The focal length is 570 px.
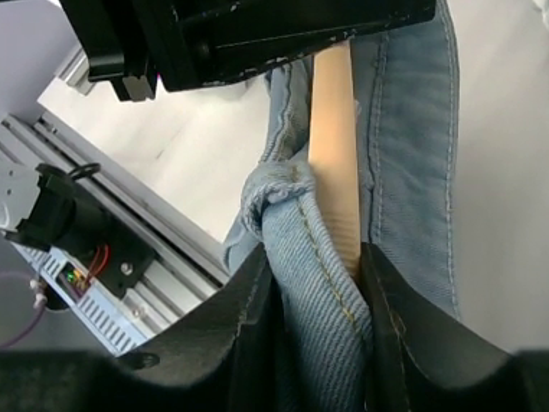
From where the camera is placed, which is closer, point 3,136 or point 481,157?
point 481,157

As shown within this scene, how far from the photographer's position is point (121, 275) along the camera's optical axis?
68.9cm

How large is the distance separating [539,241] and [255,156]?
33.0 centimetres

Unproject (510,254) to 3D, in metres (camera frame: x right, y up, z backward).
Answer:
(0.218, -0.045, -0.504)

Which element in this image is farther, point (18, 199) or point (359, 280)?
point (18, 199)

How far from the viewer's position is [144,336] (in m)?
0.65

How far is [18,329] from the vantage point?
744 mm

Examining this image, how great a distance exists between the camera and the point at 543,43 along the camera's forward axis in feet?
1.83

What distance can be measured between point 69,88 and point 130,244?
312 mm

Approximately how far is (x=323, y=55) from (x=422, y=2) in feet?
0.11

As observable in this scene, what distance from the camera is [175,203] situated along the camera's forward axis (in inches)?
27.60

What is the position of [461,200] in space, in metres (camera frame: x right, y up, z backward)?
(0.184, 0.005, -0.542)

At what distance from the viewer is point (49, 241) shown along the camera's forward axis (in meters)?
0.64

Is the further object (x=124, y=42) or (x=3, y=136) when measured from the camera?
(x=3, y=136)

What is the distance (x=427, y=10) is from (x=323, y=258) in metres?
0.10

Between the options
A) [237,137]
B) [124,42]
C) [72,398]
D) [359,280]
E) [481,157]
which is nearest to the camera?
[72,398]

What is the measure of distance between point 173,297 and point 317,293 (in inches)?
22.09

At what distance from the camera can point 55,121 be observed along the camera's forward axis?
0.87 metres

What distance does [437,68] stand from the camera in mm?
208

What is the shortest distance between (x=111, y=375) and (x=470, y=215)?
53.6cm

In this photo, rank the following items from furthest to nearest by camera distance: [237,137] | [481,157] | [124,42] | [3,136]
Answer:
[3,136], [237,137], [481,157], [124,42]

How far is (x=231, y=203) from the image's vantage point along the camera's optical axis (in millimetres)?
663

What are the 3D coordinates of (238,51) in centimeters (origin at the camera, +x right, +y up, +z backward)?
(-1.0, 4.6, -16.7)
